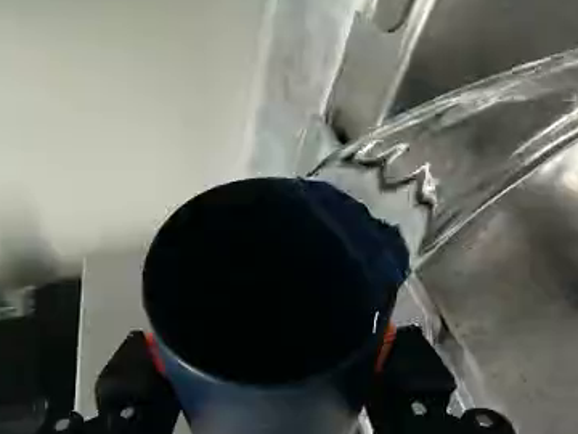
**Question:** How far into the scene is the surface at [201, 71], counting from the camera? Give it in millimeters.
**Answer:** Estimated at 480 millimeters.

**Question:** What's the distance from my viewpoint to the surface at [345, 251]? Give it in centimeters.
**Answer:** It's roughly 15.2 centimeters from the lens.

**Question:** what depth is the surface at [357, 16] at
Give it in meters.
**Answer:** I'd say 0.442 meters.

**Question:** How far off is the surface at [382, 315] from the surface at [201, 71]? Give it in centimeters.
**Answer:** I'd say 44.1 centimeters.

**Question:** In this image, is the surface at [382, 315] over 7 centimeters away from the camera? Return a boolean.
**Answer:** True

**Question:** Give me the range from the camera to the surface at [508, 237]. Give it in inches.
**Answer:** Its depth is about 16.1 inches.

